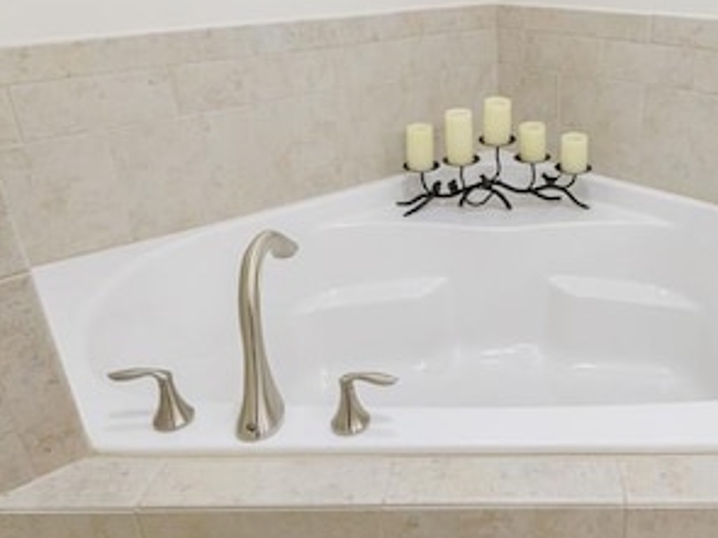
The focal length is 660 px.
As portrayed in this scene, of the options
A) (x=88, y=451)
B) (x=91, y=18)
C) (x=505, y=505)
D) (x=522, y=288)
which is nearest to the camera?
(x=505, y=505)

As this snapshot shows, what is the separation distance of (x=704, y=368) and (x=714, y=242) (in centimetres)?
30

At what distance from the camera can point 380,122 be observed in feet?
5.59

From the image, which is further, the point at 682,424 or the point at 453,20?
the point at 453,20

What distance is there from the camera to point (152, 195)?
4.99 ft

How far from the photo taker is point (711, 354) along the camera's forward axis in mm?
1415

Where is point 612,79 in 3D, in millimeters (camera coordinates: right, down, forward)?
(640, -479, 1553)

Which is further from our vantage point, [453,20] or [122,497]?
[453,20]

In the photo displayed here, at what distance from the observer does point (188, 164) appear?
1.53m

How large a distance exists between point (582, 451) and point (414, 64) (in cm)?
117

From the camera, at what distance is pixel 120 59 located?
1.41 meters

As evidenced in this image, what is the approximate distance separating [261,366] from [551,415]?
396mm

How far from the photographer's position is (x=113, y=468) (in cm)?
93

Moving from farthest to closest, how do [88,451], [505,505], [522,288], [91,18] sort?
1. [522,288]
2. [91,18]
3. [88,451]
4. [505,505]

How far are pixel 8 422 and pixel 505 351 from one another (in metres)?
1.10

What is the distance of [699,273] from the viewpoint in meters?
1.45

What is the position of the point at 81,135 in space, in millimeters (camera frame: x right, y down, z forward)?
(-517, -266, 1426)

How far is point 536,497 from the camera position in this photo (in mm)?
775

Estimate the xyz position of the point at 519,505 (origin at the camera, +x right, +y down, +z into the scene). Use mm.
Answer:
(195, 279, 777)

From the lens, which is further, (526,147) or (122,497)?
(526,147)

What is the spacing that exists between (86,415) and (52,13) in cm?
78

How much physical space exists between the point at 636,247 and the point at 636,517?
0.92m

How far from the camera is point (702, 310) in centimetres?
144
